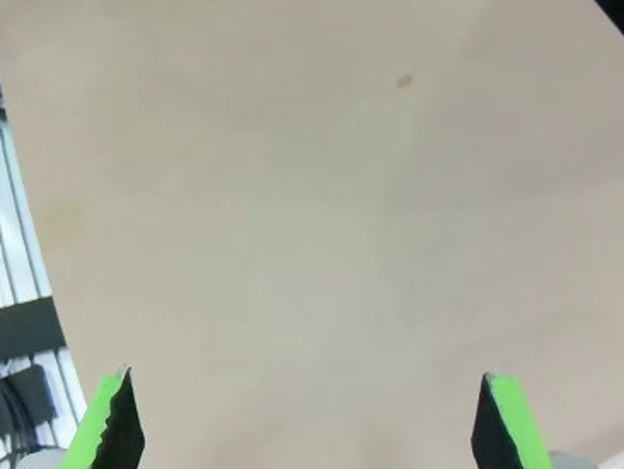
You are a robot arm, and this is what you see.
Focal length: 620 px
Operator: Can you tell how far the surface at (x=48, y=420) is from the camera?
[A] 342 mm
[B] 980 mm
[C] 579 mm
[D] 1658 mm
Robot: [C] 579 mm
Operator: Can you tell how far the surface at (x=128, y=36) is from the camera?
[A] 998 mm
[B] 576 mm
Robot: [B] 576 mm
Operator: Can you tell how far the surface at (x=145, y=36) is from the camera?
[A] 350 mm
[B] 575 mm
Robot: [B] 575 mm
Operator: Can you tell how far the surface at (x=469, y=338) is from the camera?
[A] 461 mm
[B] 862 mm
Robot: [A] 461 mm
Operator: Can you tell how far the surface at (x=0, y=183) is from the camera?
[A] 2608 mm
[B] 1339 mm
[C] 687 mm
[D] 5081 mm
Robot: [C] 687 mm
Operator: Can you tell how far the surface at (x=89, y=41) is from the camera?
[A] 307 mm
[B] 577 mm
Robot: [B] 577 mm
